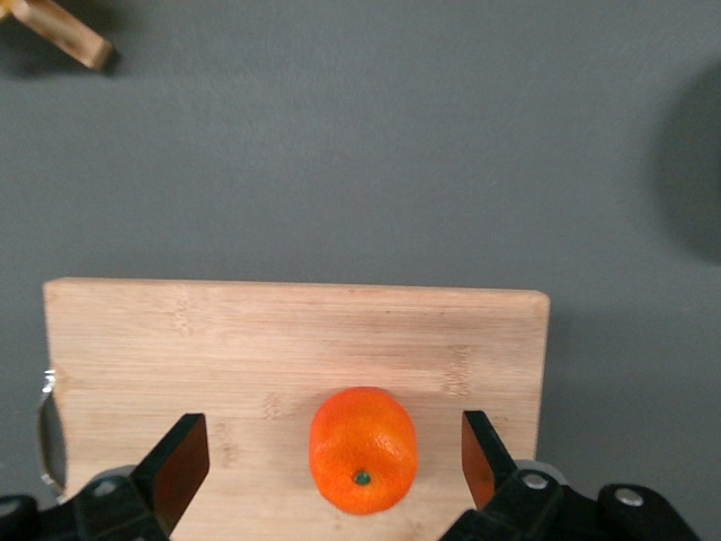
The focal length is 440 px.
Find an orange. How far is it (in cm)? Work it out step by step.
Position in the image: (364, 451)
Opposite edges: (363, 387), (363, 514)
Size in pixels = 514 - 387 = 127 px
Physical size ≈ 7.2 cm
Distance = focal length · physical size / size in pixels = 440 · 7.2 / 127 = 24.9 cm
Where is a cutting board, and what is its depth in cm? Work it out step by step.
Position in the image: (147, 352)
Opposite edges: (58, 408), (537, 418)
Size in pixels = √((537 - 58)² + (418 - 408)²) = 479 px
Physical size ≈ 32.9 cm
Distance = focal length · physical size / size in pixels = 440 · 32.9 / 479 = 30.2 cm
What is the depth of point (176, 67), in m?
0.276
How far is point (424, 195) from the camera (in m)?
0.287
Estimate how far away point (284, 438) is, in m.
0.300
